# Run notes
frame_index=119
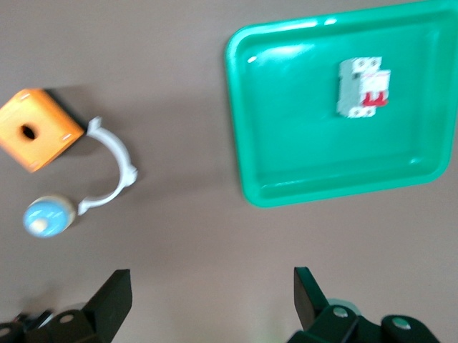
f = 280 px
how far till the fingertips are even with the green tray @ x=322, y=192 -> 280 millimeters
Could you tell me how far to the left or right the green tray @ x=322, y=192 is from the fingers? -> right 160 millimeters
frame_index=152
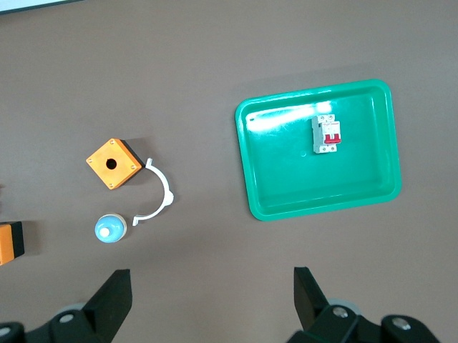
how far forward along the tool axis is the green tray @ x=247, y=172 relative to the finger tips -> 436 millimeters
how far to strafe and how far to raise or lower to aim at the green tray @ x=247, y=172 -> right 50 millimeters; up 9 millimeters
